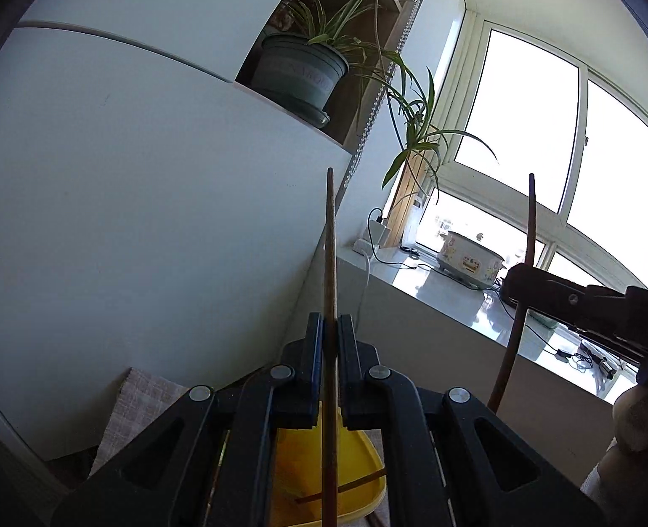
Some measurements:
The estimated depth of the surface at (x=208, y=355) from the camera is 387 millimetres.
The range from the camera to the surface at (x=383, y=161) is 583 millimetres.
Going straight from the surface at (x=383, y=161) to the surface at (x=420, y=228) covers 677 millimetres.
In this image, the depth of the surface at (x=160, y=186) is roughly 204 millimetres.
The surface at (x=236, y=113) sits 232 millimetres from the camera.
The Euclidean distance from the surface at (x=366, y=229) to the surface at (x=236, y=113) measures 473 millimetres.
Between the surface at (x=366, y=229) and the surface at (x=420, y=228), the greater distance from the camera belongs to the surface at (x=420, y=228).
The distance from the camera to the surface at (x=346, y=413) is 67 millimetres.
